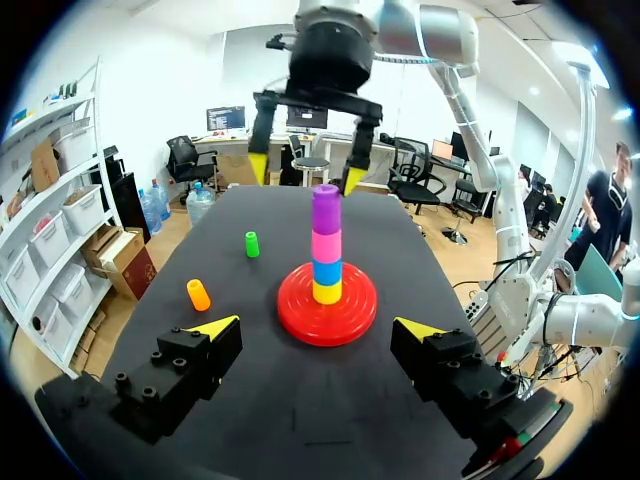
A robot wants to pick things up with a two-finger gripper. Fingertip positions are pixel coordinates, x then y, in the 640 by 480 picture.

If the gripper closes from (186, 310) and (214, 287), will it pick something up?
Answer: Yes

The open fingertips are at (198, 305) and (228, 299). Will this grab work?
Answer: No

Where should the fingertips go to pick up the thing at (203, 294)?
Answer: [[187, 302], [210, 291]]

